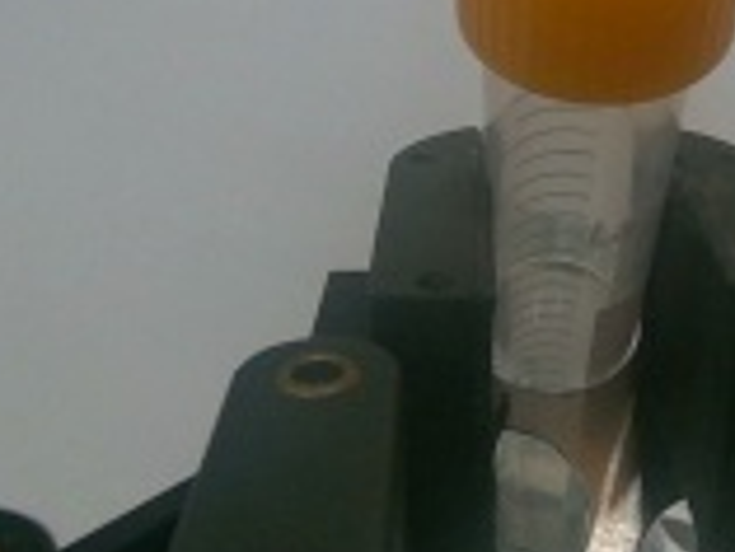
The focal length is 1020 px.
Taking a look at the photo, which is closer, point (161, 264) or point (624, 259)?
point (624, 259)

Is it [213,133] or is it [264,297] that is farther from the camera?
[213,133]

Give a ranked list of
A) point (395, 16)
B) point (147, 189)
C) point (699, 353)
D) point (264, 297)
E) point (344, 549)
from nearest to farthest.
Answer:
1. point (344, 549)
2. point (699, 353)
3. point (264, 297)
4. point (147, 189)
5. point (395, 16)

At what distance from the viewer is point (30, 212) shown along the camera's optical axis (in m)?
0.229

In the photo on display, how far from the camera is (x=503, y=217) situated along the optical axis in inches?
3.29

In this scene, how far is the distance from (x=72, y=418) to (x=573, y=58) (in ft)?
0.504

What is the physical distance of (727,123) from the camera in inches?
8.79

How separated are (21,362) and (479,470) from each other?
14.7 cm

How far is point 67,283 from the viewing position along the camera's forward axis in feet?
0.710

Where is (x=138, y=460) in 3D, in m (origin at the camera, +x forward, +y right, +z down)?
(0.190, -0.040, 0.033)

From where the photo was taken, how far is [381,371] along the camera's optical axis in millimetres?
74

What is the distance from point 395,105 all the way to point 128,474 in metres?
0.102

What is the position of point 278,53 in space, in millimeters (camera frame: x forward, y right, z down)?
(253, -21, -55)

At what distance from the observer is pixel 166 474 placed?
187 millimetres

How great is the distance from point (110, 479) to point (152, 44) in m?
0.118

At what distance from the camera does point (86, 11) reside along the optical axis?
271 mm

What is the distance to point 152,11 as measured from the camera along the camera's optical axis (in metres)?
0.267

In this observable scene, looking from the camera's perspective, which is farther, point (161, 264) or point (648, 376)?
point (161, 264)

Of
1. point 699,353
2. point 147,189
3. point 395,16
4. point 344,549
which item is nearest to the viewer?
point 344,549

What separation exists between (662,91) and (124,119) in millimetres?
194

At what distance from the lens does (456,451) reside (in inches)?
3.11

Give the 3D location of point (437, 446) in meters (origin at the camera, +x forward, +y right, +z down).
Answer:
(0.079, 0.006, 0.013)

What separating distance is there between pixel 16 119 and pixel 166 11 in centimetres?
4.7
